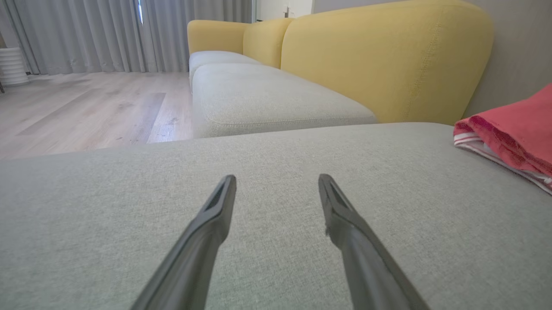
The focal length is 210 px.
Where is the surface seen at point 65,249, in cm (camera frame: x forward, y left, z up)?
(14.0, 14.7, -6.0)

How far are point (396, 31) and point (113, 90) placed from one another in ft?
7.848

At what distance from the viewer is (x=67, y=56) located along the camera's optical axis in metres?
2.565

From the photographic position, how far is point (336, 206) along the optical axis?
3.21 inches

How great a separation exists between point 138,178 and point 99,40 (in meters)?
3.617

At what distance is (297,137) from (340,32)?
76.1 centimetres

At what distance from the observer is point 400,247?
16.1 cm

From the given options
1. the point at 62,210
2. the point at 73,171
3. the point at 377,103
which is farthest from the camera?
the point at 377,103

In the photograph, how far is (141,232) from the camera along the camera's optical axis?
0.157 metres

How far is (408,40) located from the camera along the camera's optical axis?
1.956 ft

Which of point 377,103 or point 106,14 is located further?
point 106,14

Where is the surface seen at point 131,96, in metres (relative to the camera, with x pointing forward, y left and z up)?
(1.825, 1.278, 0.599)

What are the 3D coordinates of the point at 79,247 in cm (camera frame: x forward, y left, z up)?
(14.2, 13.8, -5.9)

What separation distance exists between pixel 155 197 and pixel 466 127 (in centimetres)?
43.2

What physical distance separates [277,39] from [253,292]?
1.668 meters

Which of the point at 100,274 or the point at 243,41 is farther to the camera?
the point at 243,41

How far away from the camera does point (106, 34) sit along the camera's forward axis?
8.530 feet

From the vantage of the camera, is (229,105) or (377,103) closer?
(229,105)

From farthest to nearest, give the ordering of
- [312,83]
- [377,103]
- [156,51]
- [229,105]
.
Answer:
[156,51] > [312,83] > [377,103] > [229,105]

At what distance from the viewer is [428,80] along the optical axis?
59.3cm

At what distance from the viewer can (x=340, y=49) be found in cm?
87.1

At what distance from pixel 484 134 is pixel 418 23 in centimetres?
45.8

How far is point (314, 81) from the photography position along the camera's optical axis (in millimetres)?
1092
